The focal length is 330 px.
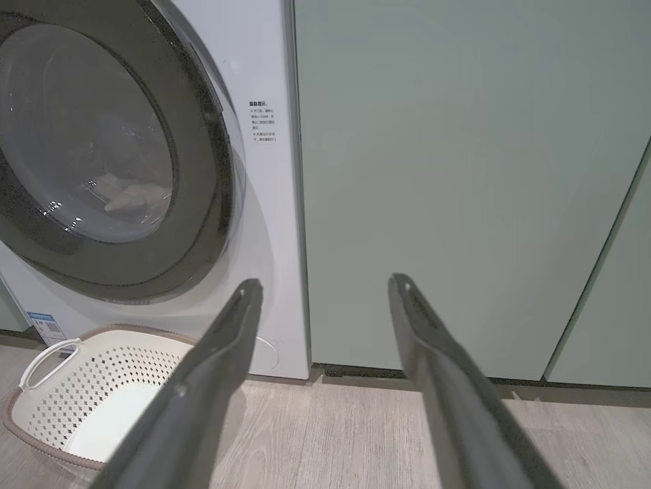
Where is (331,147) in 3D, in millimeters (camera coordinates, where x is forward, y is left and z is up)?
(403, -7, 119)

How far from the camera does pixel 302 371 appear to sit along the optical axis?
2.053 feet

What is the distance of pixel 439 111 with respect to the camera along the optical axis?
370 millimetres

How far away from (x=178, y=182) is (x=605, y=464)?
79.5 centimetres

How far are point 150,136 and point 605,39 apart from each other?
0.538 m

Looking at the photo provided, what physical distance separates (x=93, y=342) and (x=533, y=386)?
2.724 feet

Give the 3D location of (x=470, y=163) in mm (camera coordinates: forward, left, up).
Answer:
(396, -175, 98)

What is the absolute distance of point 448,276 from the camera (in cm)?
48.1

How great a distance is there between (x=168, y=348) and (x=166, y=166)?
1.092 feet

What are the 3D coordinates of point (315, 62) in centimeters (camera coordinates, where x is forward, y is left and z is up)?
(35.8, 1.1, 19.8)

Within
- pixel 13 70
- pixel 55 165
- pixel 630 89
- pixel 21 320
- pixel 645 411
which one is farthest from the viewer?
pixel 21 320

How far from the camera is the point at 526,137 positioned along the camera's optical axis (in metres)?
0.376

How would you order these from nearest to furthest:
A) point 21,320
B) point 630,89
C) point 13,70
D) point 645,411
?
point 630,89 → point 13,70 → point 645,411 → point 21,320

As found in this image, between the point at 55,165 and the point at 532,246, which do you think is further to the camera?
the point at 55,165

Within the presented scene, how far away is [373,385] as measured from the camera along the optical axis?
0.659m

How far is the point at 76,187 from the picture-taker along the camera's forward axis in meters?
0.518

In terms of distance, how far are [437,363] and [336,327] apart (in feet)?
1.623

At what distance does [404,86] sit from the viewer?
0.361 meters

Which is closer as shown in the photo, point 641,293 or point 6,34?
point 6,34

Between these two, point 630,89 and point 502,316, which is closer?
point 630,89

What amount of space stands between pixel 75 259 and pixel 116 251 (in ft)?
0.267

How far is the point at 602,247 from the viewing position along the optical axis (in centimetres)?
43.6

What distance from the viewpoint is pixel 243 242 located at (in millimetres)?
489
